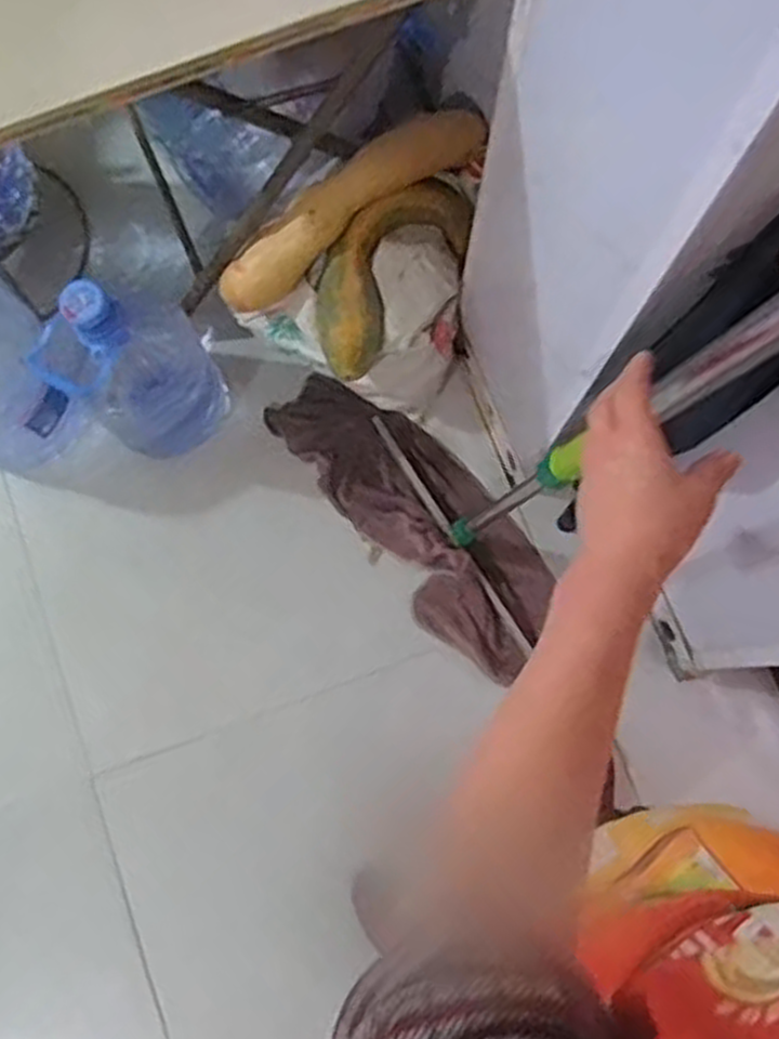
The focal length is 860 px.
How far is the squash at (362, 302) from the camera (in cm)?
132.4
